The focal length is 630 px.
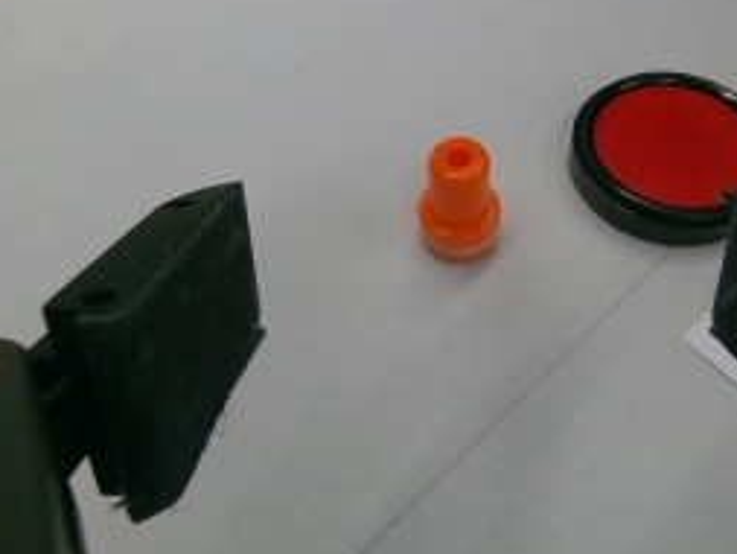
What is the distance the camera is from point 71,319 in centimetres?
7.5

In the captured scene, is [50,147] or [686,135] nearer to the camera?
[686,135]

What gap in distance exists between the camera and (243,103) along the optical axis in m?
0.248

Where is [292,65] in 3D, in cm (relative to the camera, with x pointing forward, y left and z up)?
(25.7, 2.9, 8.4)

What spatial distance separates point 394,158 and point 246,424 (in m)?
0.104

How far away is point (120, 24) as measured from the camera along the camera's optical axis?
0.279 meters

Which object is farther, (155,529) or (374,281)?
(374,281)

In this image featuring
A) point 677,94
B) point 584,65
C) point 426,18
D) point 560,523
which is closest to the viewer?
point 560,523

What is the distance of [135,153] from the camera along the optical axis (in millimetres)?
240

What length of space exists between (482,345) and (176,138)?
0.138m

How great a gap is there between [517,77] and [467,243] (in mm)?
87

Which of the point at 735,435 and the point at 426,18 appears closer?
the point at 735,435

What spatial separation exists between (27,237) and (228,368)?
158 mm

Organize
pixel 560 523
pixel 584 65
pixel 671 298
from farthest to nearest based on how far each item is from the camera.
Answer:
pixel 584 65 > pixel 671 298 > pixel 560 523

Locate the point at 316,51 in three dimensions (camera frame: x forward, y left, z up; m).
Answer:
(0.259, 0.020, 0.091)

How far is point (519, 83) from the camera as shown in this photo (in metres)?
0.239

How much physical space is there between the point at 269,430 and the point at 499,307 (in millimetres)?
76

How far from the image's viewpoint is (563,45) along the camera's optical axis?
248 mm

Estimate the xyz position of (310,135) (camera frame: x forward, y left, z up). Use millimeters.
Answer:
(236, 20, 52)

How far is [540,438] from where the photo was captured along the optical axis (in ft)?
0.552

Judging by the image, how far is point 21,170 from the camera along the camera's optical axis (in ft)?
0.792

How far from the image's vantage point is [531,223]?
206mm

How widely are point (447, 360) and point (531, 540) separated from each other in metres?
0.054
